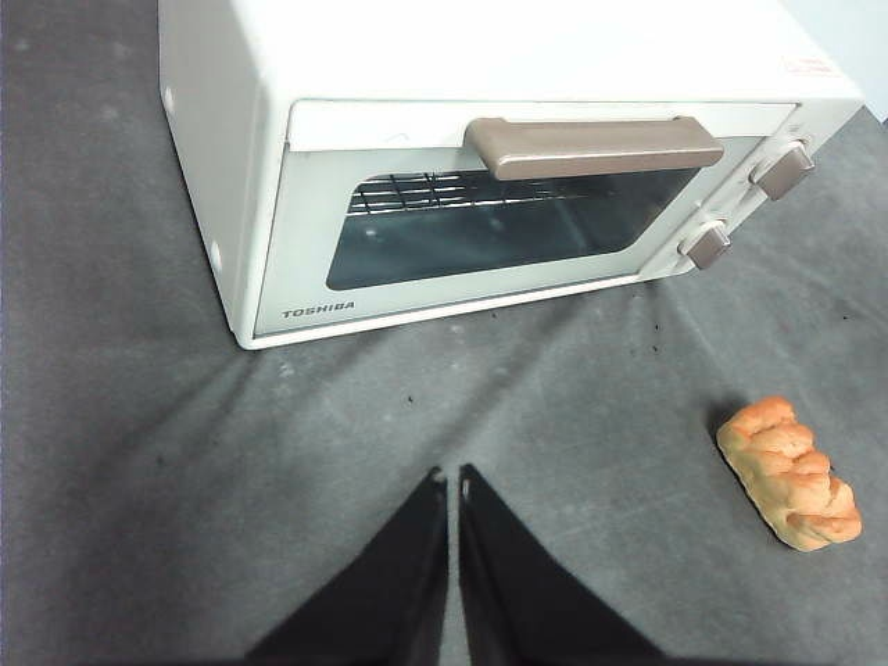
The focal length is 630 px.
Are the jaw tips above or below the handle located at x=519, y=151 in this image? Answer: below
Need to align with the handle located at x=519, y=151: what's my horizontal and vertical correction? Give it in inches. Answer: 1.0 to the right / 2.0 up
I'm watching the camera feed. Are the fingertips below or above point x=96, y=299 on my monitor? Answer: below
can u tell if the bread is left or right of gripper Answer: right
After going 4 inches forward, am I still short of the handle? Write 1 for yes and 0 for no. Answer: 1
